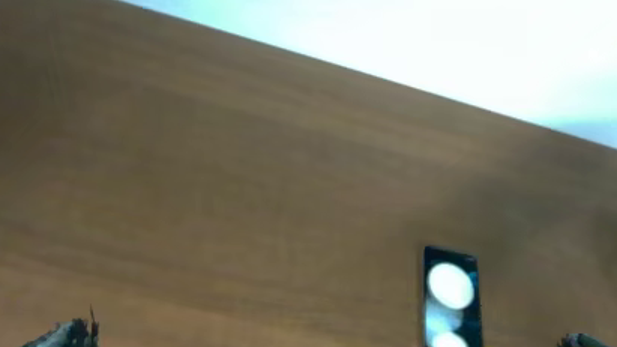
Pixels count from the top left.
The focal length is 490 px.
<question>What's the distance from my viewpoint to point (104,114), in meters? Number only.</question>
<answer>0.589</answer>
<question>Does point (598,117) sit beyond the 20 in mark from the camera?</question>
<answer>yes</answer>
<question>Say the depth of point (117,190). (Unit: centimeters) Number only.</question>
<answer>53.3</answer>
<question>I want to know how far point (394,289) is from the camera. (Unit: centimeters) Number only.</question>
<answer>53.6</answer>
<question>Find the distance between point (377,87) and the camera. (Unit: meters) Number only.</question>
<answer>0.736</answer>
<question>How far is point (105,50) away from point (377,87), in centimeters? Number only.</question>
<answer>37.9</answer>
